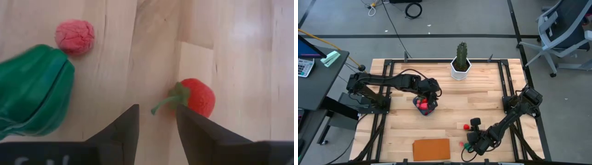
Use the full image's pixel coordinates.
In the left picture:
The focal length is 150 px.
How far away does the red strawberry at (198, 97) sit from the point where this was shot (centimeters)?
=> 12.3 cm.
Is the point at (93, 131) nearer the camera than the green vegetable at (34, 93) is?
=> No.
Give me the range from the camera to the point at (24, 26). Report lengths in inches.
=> 4.6 in.
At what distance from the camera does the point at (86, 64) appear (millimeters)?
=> 127 mm.
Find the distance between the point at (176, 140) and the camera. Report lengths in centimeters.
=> 14.6 cm.
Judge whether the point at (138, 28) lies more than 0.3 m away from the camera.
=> No.
